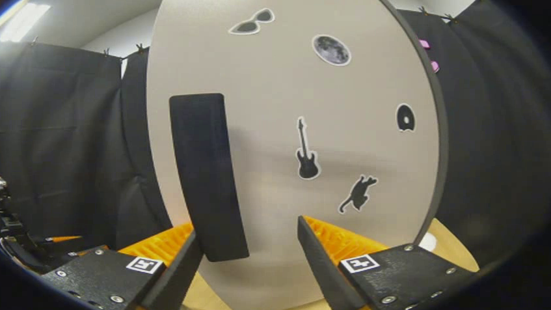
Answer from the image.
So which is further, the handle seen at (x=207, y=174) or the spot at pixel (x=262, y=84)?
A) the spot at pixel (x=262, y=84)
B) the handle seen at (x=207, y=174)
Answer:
A)
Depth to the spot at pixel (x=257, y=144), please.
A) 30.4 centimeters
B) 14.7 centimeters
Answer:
B)
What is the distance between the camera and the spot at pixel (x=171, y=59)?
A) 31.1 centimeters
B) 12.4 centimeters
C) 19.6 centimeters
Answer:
B)
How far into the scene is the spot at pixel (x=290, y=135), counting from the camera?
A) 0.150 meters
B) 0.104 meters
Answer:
A)
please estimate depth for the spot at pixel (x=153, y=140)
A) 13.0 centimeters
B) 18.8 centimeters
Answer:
A)
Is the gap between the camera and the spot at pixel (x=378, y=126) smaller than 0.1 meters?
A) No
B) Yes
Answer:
A)
